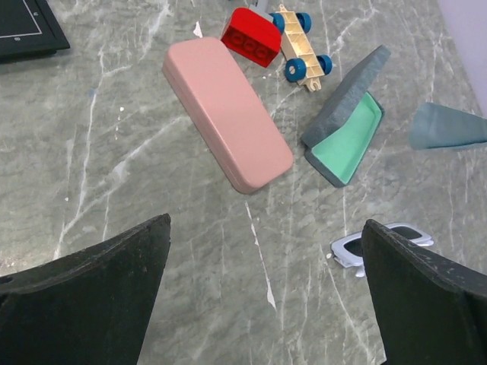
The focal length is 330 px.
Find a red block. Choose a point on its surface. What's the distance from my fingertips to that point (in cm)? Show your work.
Where the fingertips would meet: pixel (264, 223), depth ~ 14.9 cm
Red block: pixel (251, 37), depth ~ 36.9 cm
Forward = object depth - fingertip depth = 36.9 - 14.9 = 22.0 cm
Right of the fingertips ~ -2.4 cm
Down from the fingertips ~ -18.3 cm
Distance = sqrt(forward**2 + right**2 + down**2) = sqrt(22.0**2 + (-2.4)**2 + (-18.3)**2) = 28.7 cm
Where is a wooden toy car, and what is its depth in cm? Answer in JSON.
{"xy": [309, 66], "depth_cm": 41.9}
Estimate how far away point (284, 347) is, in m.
0.32
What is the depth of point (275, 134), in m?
0.35
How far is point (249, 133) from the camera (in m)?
0.33
